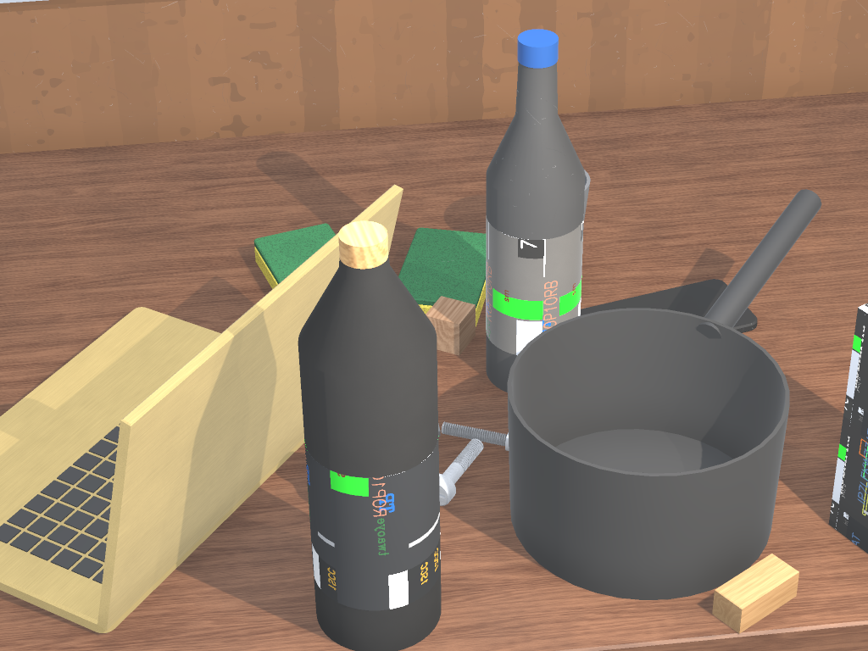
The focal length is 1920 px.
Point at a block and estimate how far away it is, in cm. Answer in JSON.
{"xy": [453, 324], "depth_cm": 158.0}
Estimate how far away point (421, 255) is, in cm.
167.5
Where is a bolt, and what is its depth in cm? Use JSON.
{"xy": [475, 434], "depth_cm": 149.1}
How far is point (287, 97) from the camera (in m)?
1.888
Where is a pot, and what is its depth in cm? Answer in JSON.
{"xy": [652, 423], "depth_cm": 149.9}
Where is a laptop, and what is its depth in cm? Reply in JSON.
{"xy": [161, 445], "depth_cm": 124.8}
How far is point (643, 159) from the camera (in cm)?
185.7
